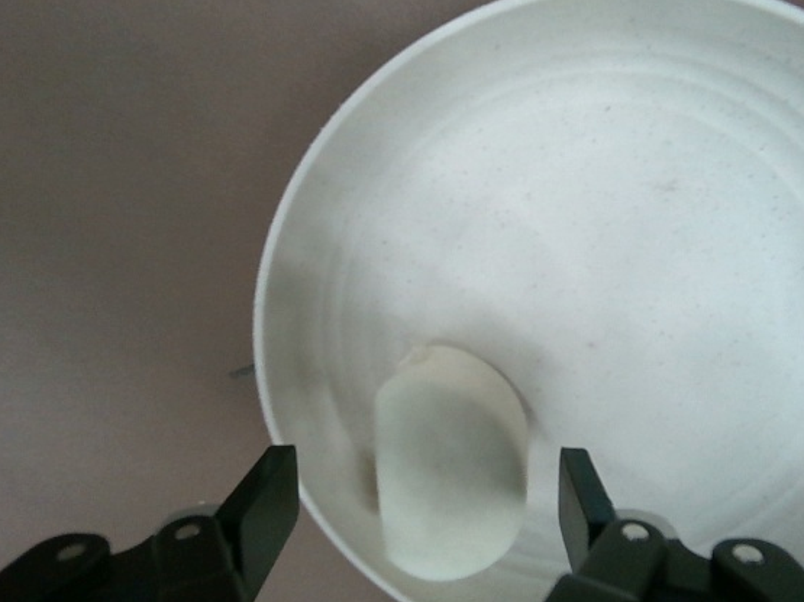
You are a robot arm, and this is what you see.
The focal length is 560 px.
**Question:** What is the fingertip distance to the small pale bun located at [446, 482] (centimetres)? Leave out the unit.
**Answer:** 0.7

